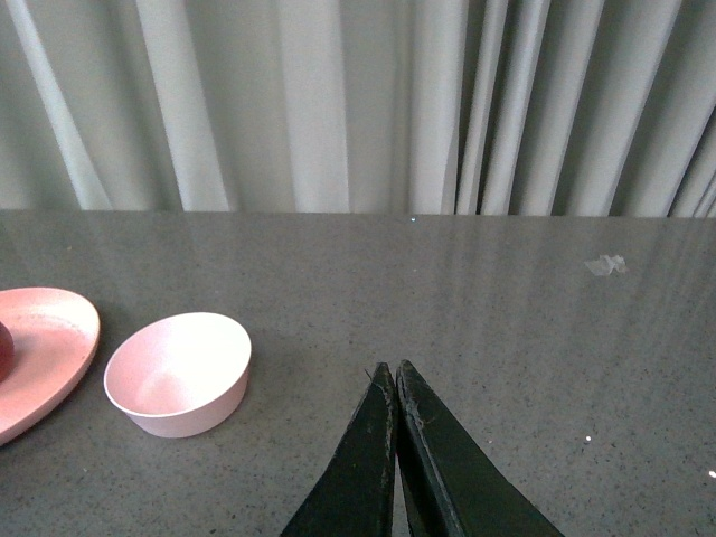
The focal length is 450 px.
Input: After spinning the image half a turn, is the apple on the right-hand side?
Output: yes
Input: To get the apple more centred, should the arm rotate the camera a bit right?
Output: no
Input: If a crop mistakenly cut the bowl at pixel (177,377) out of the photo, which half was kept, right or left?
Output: right
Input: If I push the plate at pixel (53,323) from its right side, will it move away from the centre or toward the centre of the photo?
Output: away from the centre
